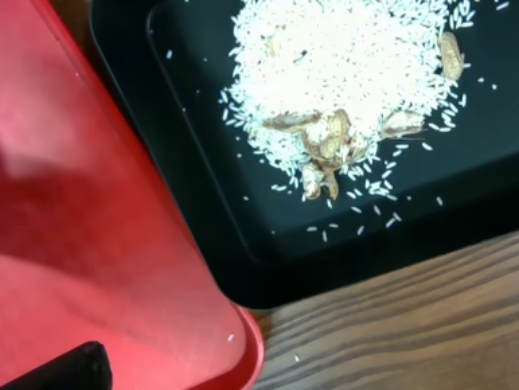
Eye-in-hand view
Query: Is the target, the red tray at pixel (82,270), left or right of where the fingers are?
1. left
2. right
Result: 1
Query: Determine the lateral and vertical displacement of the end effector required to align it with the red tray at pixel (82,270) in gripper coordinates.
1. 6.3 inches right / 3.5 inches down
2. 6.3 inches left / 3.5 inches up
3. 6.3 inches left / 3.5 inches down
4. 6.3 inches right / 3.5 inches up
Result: 3
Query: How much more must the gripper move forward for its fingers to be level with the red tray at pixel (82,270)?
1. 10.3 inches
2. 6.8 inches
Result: 2
